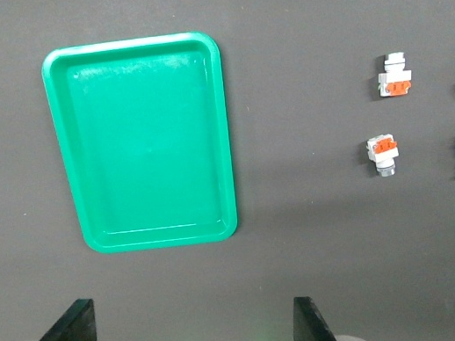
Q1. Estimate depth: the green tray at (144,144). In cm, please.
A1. The camera is 56.0 cm from the green tray at (144,144).

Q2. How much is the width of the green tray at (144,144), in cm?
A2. Around 26.9 cm, I'd say.

